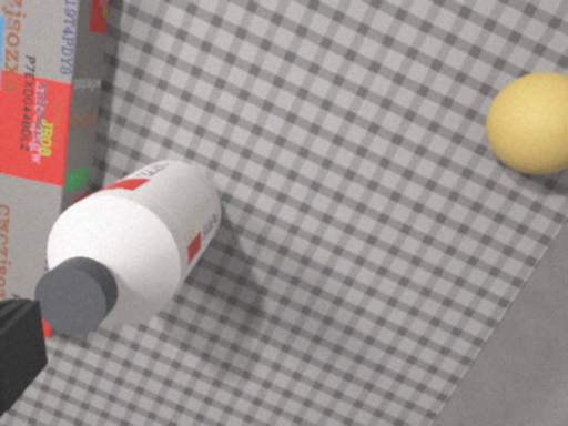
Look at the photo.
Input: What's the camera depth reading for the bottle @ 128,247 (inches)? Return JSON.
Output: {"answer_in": 9}
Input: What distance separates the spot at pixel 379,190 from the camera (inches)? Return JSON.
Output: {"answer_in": 13}
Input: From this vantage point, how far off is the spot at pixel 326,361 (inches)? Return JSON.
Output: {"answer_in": 15}
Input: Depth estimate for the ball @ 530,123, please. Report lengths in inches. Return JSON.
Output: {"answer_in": 11}
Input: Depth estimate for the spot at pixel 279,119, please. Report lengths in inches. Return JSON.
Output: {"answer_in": 13}
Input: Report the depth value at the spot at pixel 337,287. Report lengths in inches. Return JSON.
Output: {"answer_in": 14}
